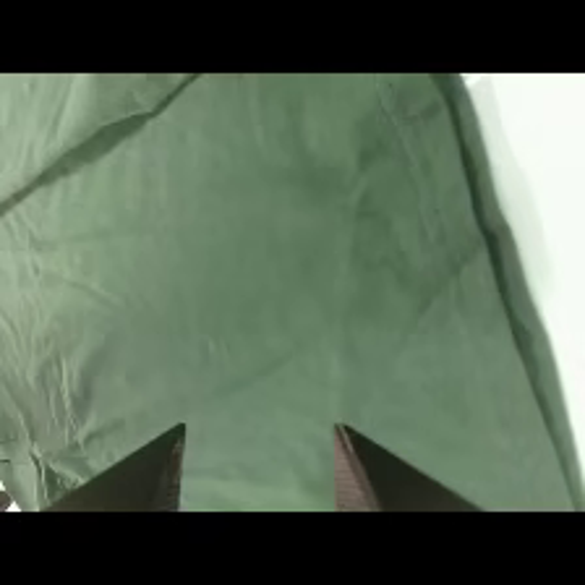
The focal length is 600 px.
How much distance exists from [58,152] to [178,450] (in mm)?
276

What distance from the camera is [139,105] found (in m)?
0.313

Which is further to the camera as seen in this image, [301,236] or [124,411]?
[124,411]

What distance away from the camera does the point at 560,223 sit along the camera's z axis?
0.183m

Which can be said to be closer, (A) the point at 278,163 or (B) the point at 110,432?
(A) the point at 278,163

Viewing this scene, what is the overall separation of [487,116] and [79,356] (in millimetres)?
339

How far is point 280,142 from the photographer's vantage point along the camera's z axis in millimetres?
253

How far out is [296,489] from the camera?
315 mm

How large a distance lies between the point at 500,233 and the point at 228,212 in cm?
13.3

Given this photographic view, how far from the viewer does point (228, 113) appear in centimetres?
27.0

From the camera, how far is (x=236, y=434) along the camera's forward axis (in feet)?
1.110

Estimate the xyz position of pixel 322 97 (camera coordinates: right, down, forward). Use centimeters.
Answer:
(2.7, -8.8, 23.2)

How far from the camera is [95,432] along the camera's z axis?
453mm

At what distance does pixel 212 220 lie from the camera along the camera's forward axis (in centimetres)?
29.9

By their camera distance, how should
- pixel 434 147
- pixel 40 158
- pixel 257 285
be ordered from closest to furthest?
pixel 434 147 → pixel 257 285 → pixel 40 158

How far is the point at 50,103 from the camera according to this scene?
1.226 ft

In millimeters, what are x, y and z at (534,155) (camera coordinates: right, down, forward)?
(86, -52, 184)

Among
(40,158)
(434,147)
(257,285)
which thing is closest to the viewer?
(434,147)

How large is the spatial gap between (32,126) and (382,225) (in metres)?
0.275

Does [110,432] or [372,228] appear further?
[110,432]

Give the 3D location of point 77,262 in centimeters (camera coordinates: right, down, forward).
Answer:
(-12.1, -4.3, 40.9)

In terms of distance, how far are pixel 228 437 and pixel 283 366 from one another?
0.072m

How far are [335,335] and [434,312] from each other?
5.1cm
